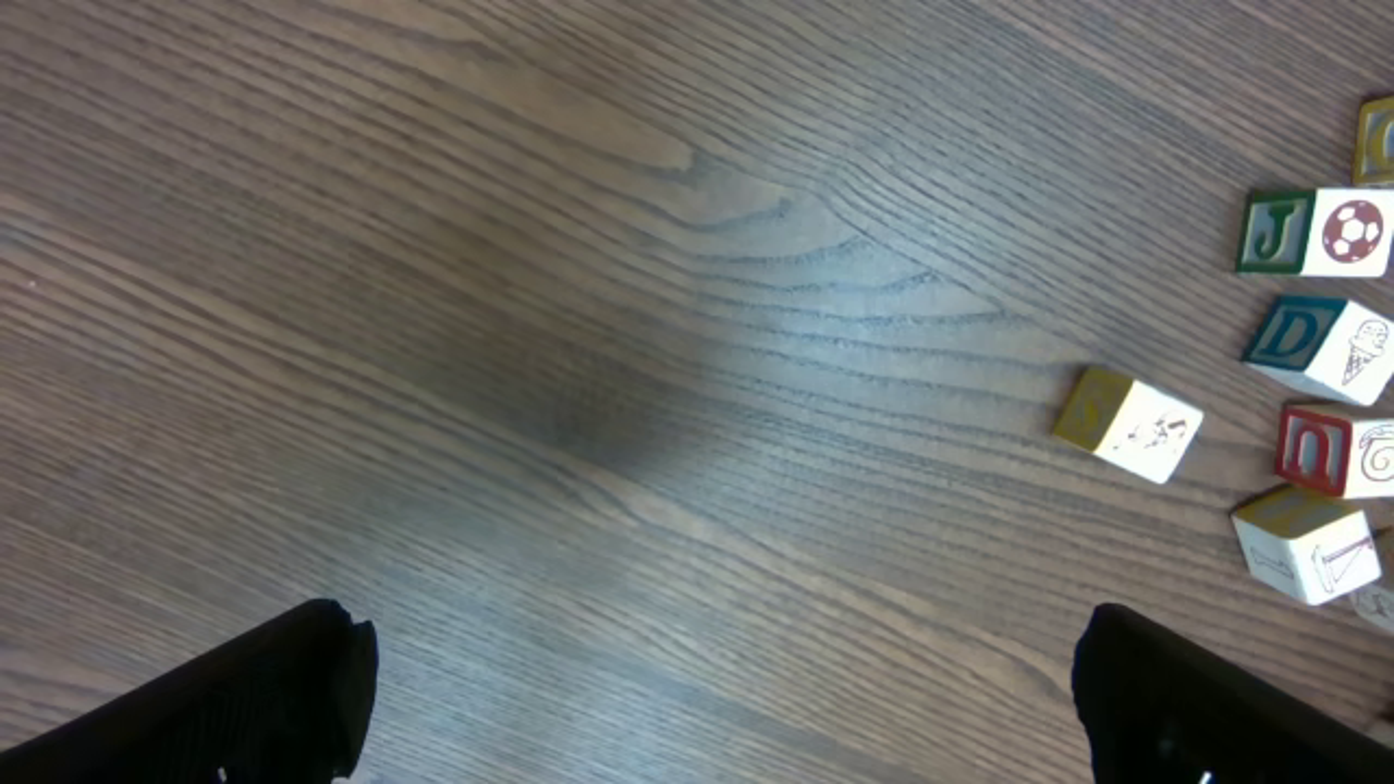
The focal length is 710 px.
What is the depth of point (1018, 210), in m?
0.27
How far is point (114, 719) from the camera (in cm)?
6.5
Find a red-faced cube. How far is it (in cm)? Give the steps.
Position in the image: (1334, 443)
Edges: (1335, 406), (1335, 495)
Apparent span = 495 - 406 = 89 px
Physical span ≈ 3.4 cm
Depth = focal length · physical span / apparent span = 710 · 3.4 / 89 = 27.1 cm
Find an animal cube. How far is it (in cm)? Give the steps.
Position in the image: (1125, 421)
Edges: (1111, 460), (1147, 385)
Apparent span = √((1147 - 1111)² + (460 - 385)²) = 83 px
Physical span ≈ 2.9 cm
Depth = focal length · physical span / apparent span = 710 · 2.9 / 83 = 24.8 cm
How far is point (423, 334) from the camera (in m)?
0.26
